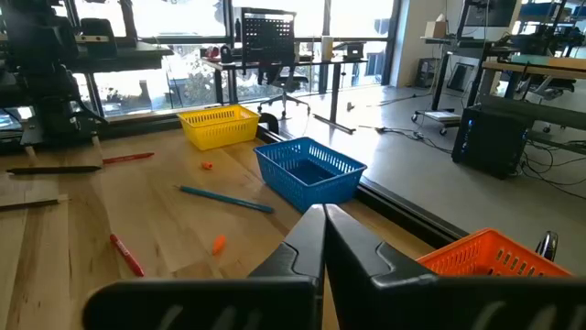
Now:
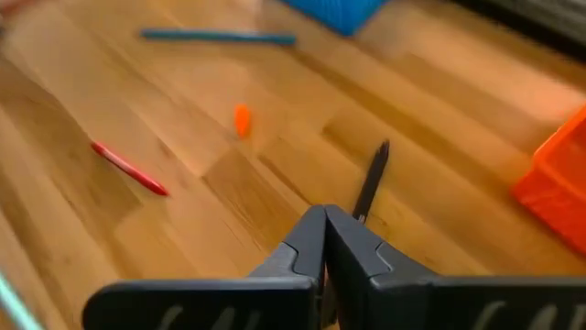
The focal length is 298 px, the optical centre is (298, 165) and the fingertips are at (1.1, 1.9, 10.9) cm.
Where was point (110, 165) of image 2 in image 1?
[115, 251]
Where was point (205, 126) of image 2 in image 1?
[193, 244]
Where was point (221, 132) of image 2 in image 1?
[201, 249]
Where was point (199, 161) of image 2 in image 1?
[176, 263]
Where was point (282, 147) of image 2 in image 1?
[238, 267]
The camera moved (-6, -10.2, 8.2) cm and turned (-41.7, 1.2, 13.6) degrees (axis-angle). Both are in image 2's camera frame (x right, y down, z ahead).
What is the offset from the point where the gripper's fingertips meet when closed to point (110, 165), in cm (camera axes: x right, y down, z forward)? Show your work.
In image 1: (115, 251)
Lens distortion: small
With the camera's turn undone = (115, 251) rotated by (41.7, -1.2, -13.6) degrees = (103, 70)
Shift in y = 70 - 165 = -95 px
Pixels from centre = 70 - 165 = -95 px
Depth = (focal length · move down - pixels from centre · move ahead) / shift = (298 · (-10.2) - (-95) · 8.2) / (-95) = (-3039.6 - (-779)) / (-95) = -2260.6 / (-95) = 23.8 cm
Right of the camera ≈ -15.2 cm
Down from the camera ≈ 0.0 cm
Offset = (right, down, depth) - fingertips = (-15.2, 0.0, 23.8) - (1.1, 1.9, 10.9) = (-16.3, -1.9, 12.9) cm
Between the fingers? no
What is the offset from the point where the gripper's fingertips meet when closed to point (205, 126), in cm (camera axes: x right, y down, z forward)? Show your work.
In image 1: (193, 244)
Lens distortion: small
With the camera's turn undone = (193, 244) rotated by (41.7, -1.2, -13.6) degrees = (175, 43)
Shift in y = 43 - 126 = -83 px
Pixels from centre = 43 - 165 = -122 px
Depth = (focal length · move down - pixels from centre · move ahead) / shift = (298 · (-10.2) - (-122) · 8.2) / (-83) = (-3039.6 - (-1000.4)) / (-83) = -2039.2 / (-83) = 24.6 cm
Right of the camera = (x - centre x) · depth / focal length = (205 - 298) · 24.6 / 298 = -7.7 cm
Down from the camera = (y - centre y) · depth / focal length = (126 - 165) · 24.6 / 298 = -3.2 cm
Offset = (right, down, depth) - fingertips = (-7.7, -3.2, 24.6) - (1.1, 1.9, 10.9) = (-8.8, -5.1, 13.7) cm
Between the fingers? no
